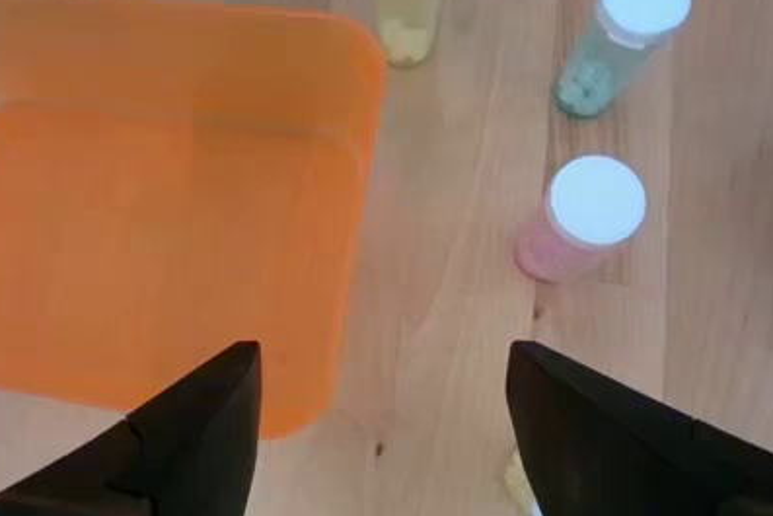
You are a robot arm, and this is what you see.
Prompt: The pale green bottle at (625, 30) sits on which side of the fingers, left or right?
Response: right

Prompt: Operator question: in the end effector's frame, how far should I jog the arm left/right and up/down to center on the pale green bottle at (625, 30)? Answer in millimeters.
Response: right 82, then up 58

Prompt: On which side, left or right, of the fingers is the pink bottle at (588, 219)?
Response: right

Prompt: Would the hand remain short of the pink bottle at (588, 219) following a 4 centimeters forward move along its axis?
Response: yes

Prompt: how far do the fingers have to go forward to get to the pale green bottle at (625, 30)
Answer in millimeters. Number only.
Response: 108

